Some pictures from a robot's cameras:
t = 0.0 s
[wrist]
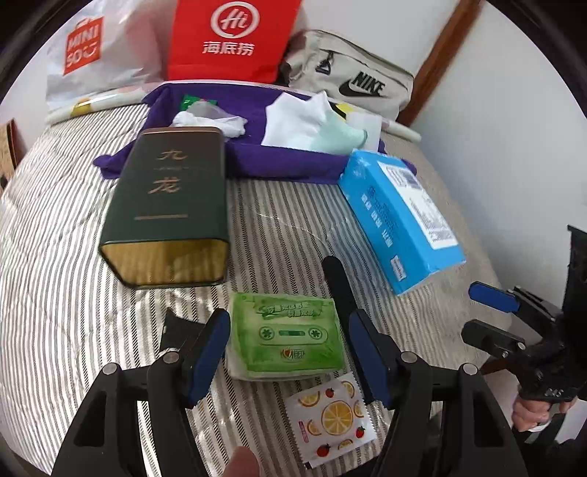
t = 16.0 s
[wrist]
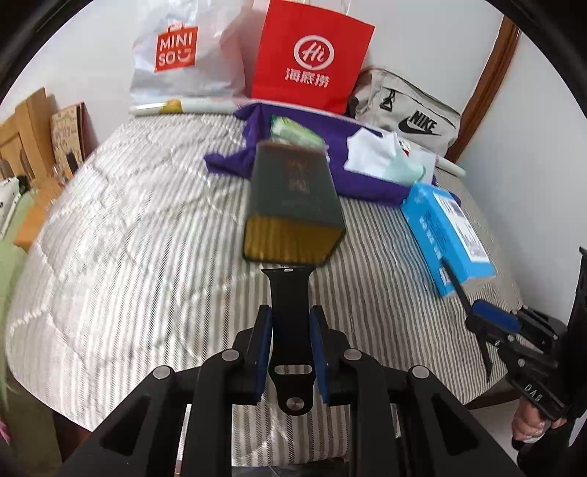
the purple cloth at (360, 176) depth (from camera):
0.27 meters
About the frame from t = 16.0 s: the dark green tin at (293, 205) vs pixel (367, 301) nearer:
The dark green tin at (293, 205)
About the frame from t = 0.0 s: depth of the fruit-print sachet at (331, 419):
0.13 meters
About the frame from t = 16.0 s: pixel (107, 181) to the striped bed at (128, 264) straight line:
0.16 meters
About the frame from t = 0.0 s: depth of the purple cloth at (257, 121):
0.29 meters
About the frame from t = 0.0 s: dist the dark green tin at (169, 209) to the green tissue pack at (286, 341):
0.10 meters
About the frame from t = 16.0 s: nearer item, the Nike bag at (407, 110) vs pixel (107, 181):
Pixel (107, 181)
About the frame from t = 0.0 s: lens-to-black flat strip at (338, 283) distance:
0.20 meters
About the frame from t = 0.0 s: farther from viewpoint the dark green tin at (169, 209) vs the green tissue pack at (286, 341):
The green tissue pack
